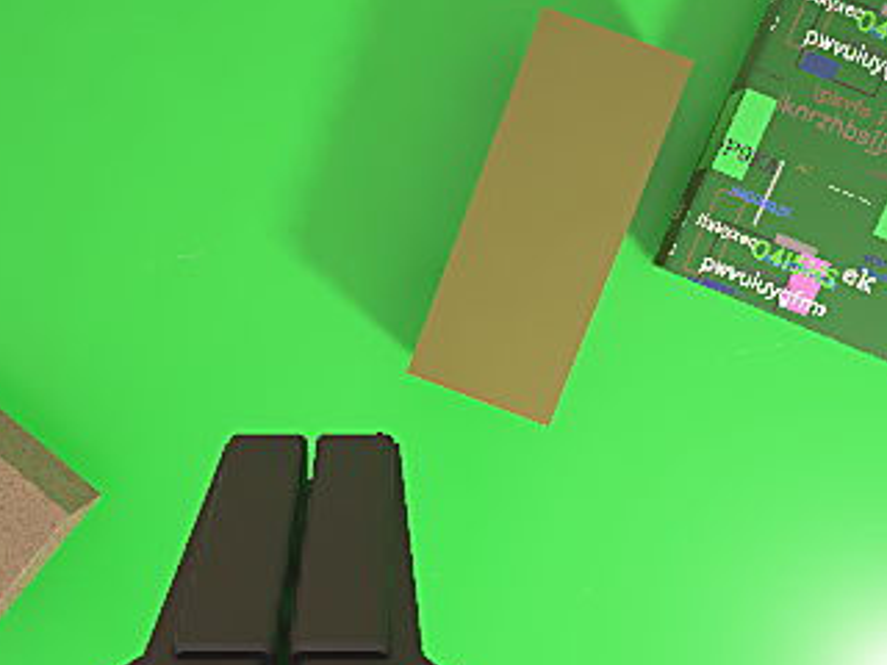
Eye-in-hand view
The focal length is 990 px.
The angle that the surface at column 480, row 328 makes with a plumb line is 90°.
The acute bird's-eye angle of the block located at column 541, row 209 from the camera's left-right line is 69°.
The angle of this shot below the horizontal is 84°.
